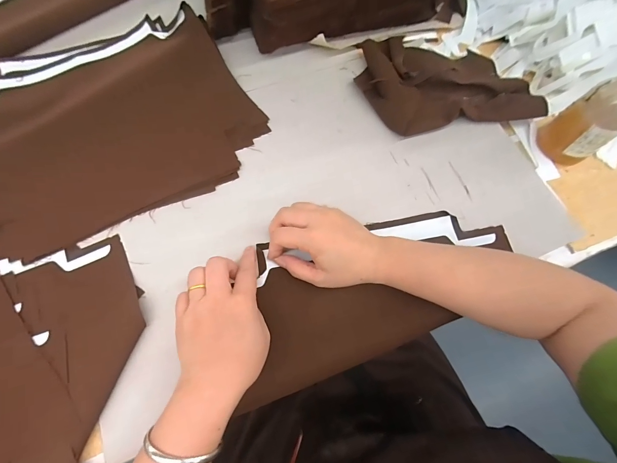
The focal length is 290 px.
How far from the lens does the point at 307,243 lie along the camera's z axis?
284 millimetres

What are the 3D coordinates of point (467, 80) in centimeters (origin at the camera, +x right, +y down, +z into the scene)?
(21.9, -20.8, 40.4)

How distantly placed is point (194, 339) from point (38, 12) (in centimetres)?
54.8

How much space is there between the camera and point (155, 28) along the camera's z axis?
0.416 meters

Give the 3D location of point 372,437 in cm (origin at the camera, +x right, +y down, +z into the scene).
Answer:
(7.1, 23.1, 32.9)

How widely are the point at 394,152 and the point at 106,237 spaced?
1.197ft

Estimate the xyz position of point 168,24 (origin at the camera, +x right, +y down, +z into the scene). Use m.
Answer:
(-0.201, -0.298, 0.422)

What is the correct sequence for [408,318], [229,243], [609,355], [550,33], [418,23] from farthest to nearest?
1. [418,23]
2. [550,33]
3. [229,243]
4. [408,318]
5. [609,355]

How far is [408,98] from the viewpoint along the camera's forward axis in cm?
39.4

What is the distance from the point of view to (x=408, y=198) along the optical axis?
373 mm

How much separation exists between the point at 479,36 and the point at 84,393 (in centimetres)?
68.5

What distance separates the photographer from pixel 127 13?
0.434m

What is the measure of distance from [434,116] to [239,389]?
380mm

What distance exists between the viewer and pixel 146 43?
0.416 m

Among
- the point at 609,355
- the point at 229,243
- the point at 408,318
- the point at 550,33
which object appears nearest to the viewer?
the point at 609,355

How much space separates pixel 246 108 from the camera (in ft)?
1.331

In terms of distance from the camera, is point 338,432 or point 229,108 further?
point 229,108

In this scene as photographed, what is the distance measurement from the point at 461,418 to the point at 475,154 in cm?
34.5

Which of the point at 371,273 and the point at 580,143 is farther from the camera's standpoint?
the point at 580,143

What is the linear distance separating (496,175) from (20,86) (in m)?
0.635

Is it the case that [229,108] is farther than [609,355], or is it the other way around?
[229,108]

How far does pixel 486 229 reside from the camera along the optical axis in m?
0.352

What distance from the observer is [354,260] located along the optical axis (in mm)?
285
